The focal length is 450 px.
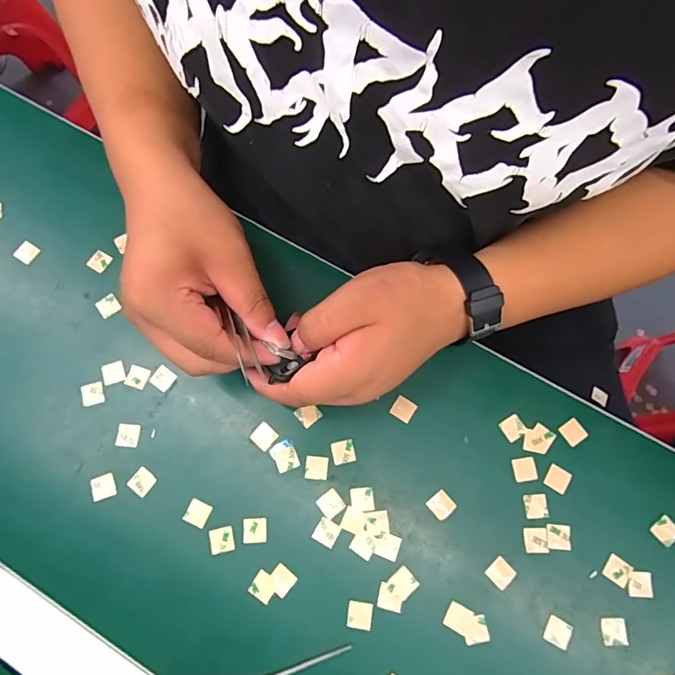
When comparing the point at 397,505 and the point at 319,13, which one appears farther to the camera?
the point at 397,505

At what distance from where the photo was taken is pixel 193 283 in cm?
25.2

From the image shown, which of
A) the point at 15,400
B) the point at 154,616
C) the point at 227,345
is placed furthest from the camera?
the point at 15,400

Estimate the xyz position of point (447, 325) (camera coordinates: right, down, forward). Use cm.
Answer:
(6.9, -0.7, 28.5)

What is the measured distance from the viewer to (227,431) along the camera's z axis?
32.7 centimetres

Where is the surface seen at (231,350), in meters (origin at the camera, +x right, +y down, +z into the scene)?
(-0.061, 0.008, 0.259)

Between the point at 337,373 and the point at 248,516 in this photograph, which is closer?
the point at 337,373

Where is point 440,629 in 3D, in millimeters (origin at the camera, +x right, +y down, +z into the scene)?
(67, 188, 293)

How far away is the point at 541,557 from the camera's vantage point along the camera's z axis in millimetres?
304

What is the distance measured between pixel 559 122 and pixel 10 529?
0.41 meters

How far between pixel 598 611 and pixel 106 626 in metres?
0.32

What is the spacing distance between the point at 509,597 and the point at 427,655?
0.07m

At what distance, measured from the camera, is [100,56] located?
0.30 meters

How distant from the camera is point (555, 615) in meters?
0.30

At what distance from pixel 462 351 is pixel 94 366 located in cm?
27.5

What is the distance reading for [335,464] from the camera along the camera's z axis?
320 mm

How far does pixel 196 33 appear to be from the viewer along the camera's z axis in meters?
0.24

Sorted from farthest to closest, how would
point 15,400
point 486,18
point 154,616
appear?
point 15,400, point 154,616, point 486,18

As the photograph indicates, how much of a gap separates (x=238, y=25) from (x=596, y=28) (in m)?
0.16

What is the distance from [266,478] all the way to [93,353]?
6.38 inches

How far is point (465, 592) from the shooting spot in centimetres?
30.0

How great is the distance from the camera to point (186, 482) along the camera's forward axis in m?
0.32

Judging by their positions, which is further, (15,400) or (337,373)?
(15,400)
